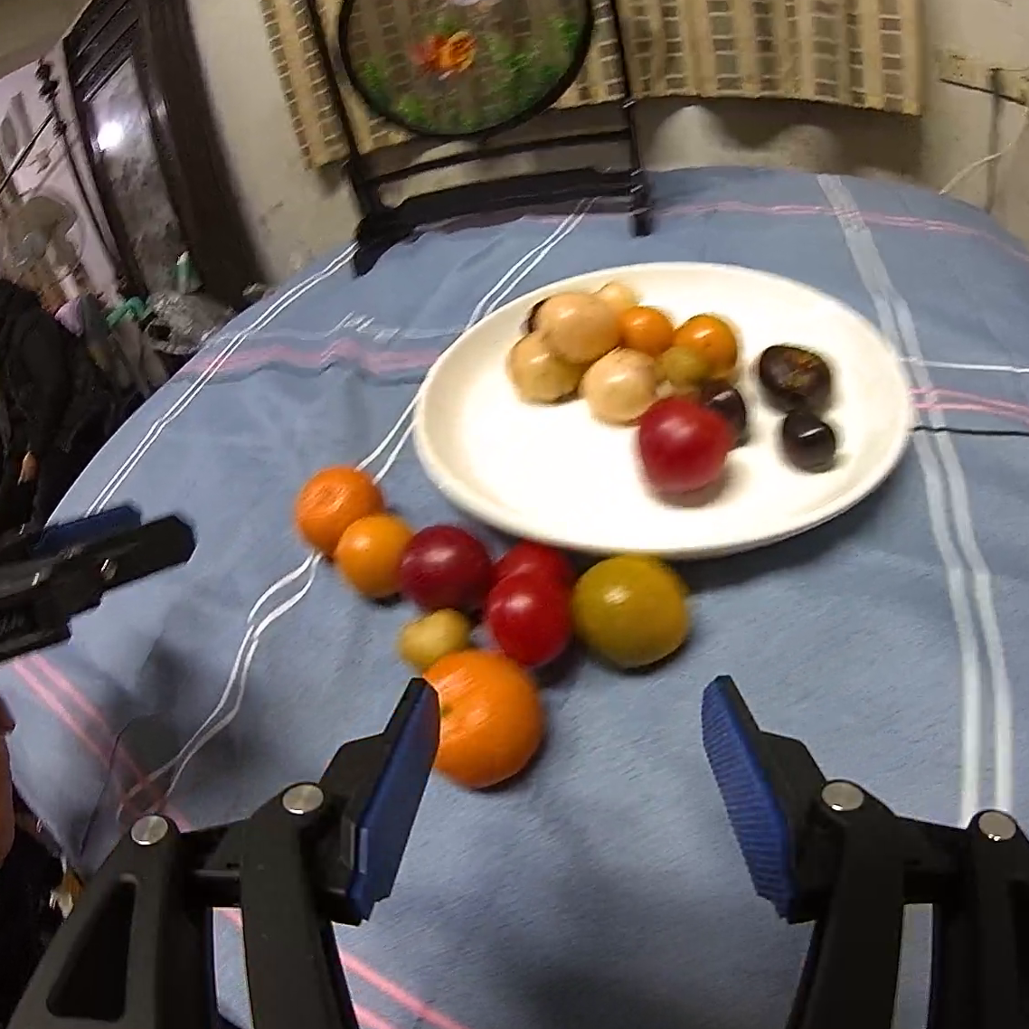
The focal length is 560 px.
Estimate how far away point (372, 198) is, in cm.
56.9
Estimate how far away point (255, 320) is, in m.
0.52
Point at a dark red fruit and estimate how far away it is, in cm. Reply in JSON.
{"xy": [528, 612], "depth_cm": 17.7}
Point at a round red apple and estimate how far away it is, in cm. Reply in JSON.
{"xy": [443, 563], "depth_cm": 20.7}
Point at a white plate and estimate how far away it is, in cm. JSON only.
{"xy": [543, 474], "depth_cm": 27.0}
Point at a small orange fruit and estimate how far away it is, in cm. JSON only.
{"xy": [493, 718], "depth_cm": 16.2}
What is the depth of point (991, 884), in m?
0.05
